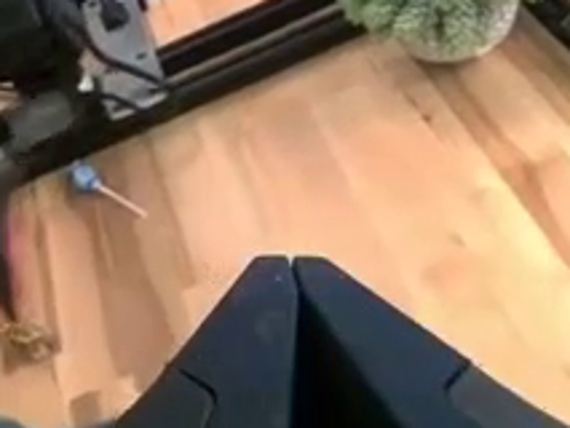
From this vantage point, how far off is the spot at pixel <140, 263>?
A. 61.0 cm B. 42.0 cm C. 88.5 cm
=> A
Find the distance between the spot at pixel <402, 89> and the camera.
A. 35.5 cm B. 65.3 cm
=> B
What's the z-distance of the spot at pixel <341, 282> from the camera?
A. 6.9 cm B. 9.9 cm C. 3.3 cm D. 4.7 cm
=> B
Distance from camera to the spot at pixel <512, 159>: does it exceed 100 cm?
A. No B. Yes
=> A
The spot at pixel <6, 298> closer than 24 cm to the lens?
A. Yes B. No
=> B
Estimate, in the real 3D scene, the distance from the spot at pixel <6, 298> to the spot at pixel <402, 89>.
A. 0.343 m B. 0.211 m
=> A
